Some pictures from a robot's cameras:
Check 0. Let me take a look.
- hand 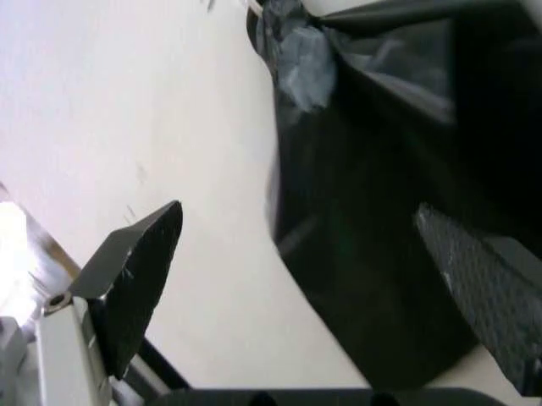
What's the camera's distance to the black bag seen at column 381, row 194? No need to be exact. 31 centimetres from the camera.
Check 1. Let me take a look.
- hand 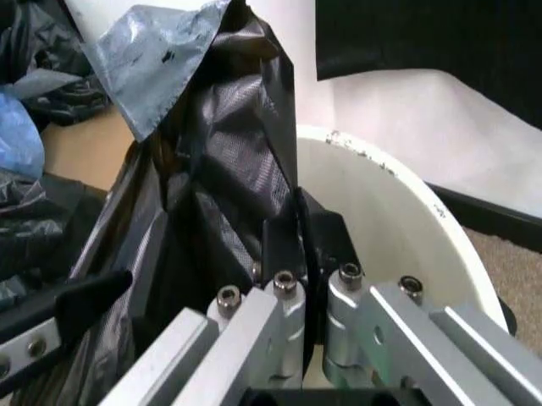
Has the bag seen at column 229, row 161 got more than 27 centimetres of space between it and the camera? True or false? False.
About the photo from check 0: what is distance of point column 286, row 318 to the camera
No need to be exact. Around 52 centimetres.
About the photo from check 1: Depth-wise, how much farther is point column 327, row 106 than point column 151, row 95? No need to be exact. Point column 327, row 106 is farther by 33 centimetres.
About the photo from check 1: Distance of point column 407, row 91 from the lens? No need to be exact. I'd say 40 centimetres.
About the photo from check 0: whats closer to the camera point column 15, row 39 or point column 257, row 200 Closer: point column 257, row 200
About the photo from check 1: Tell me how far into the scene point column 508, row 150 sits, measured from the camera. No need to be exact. Around 39 centimetres.
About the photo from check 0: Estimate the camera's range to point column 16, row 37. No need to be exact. Around 50 centimetres.
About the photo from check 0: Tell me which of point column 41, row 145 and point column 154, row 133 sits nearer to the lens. That would be point column 154, row 133.
